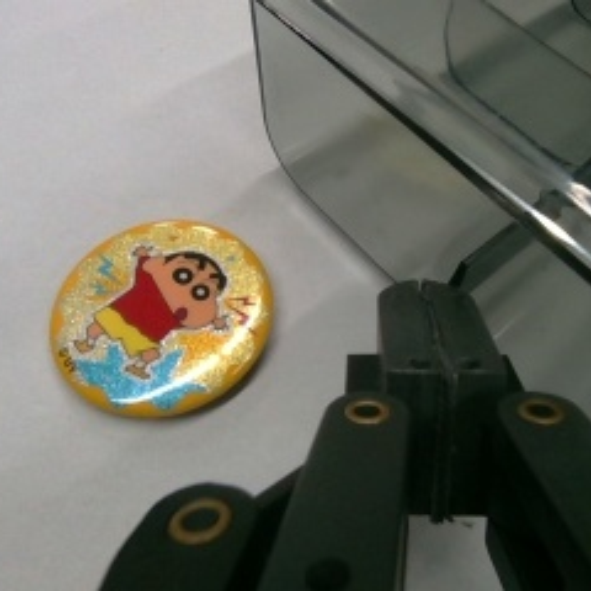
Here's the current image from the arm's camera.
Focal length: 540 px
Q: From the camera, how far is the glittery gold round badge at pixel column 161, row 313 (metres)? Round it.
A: 0.11
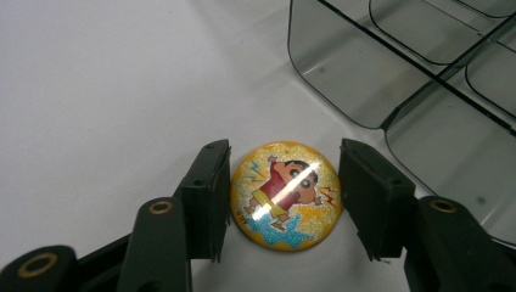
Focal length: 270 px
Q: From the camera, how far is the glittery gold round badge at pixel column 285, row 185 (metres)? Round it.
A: 0.09
